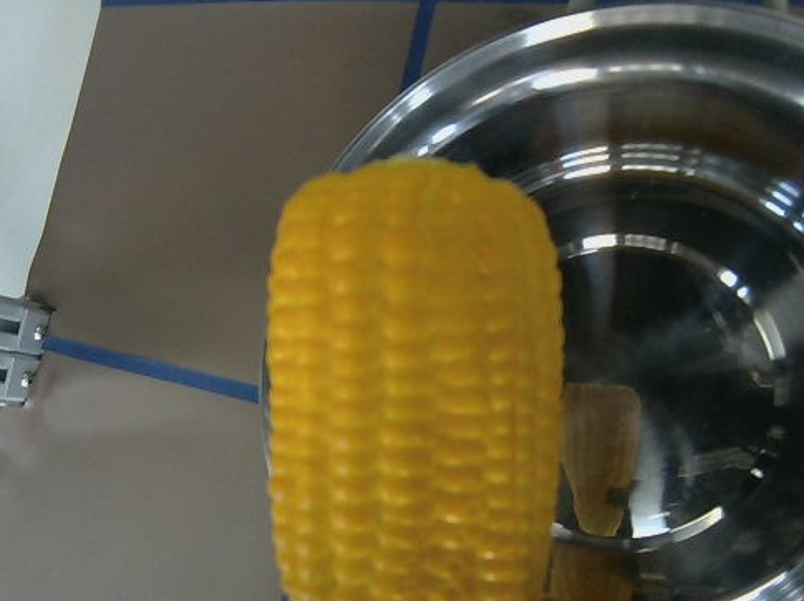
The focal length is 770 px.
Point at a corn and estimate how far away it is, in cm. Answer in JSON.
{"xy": [415, 331], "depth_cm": 12.3}
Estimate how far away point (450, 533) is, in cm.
12.5
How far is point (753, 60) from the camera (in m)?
0.24
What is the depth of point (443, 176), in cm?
13.0
